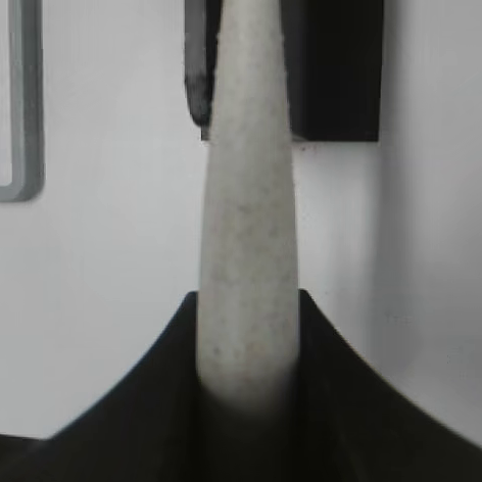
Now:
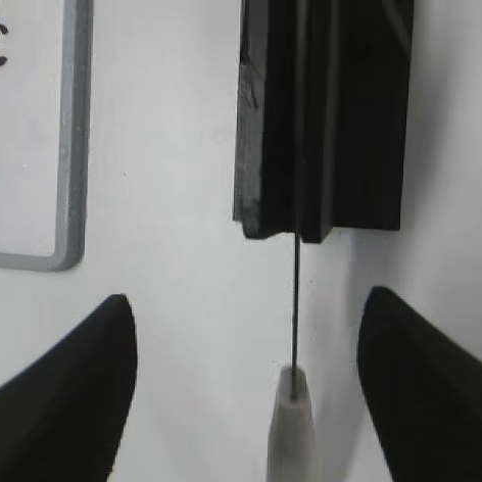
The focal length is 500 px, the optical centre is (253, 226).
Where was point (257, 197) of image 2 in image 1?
[203, 72]
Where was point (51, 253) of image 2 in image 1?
[9, 182]
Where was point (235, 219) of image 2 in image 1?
[202, 138]
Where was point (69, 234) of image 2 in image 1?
[27, 161]
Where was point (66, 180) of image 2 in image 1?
[19, 102]
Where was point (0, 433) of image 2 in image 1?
on the gripper
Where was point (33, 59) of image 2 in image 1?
out of view
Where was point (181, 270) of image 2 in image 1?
[148, 196]
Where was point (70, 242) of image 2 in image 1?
[29, 170]
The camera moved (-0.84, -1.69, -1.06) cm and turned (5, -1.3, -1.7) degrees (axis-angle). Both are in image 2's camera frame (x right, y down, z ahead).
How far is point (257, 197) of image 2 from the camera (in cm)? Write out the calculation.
In image 1: (203, 72)
Lens distortion: small
Without the rotation = (203, 72) rotated by (-5, 1.3, 1.7) degrees = (219, 118)
Parallax in y = 118 - 197 = -79 px
Pixels from centre = 118 - 226 = -108 px
Depth = (focal length * move down - pixels from centre * move ahead) / parallax = (500 * (-1.69) - (-108) * (-1.06)) / (-79) = (-845 - 114.48) / (-79) = -959.48 / (-79) = 12.1 cm
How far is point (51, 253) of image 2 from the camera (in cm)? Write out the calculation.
In image 1: (9, 182)
Lens distortion: small
Without the rotation = (9, 182) rotated by (-5, 1.3, 1.7) degrees = (25, 219)
Parallax in y = 219 - 253 = -34 px
Pixels from centre = 219 - 226 = -7 px
Depth = (focal length * move down - pixels from centre * move ahead) / parallax = (500 * (-1.69) - (-7) * (-1.06)) / (-34) = (-845 - 7.42) / (-34) = -852.42 / (-34) = 25.1 cm
